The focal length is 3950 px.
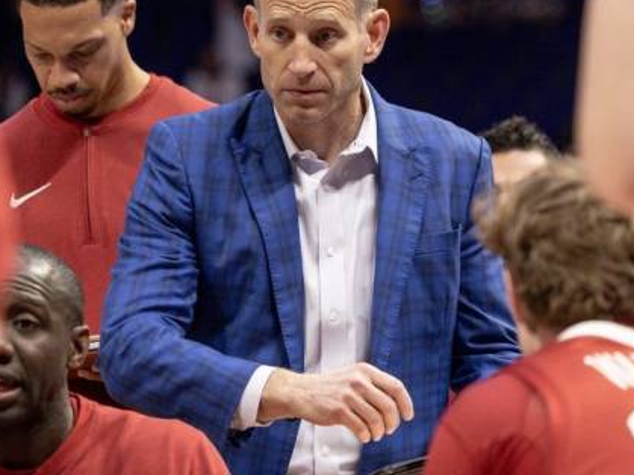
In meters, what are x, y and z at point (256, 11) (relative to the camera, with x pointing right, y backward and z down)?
(-0.13, -8.65, -0.50)

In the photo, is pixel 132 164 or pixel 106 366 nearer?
pixel 106 366

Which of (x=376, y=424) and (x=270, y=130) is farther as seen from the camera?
(x=270, y=130)

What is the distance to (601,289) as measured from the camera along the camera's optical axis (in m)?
5.46

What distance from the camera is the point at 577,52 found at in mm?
19431

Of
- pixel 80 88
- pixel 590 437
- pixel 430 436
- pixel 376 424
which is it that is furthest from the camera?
pixel 80 88

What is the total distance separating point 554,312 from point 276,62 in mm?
2844

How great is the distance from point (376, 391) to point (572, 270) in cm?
140

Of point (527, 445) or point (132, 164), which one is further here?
point (132, 164)

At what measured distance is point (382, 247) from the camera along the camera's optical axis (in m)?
8.03

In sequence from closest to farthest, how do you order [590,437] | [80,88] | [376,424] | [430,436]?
[590,437] → [376,424] → [430,436] → [80,88]

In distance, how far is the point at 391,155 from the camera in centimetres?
825

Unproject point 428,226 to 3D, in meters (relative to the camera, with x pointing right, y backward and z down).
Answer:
(0.23, -8.14, -0.02)

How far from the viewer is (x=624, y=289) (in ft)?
17.9

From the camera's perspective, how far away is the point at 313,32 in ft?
27.1

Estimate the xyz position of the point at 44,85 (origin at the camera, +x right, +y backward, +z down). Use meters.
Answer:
(-0.68, -9.81, -0.38)

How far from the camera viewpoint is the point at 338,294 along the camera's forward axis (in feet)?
26.5

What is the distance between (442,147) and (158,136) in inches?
23.8

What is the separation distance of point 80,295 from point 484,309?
2.99 ft

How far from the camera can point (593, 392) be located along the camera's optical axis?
5.21 m

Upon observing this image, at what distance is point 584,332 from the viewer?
5372 millimetres

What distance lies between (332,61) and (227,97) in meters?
11.1

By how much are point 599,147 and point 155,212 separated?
4.71 m
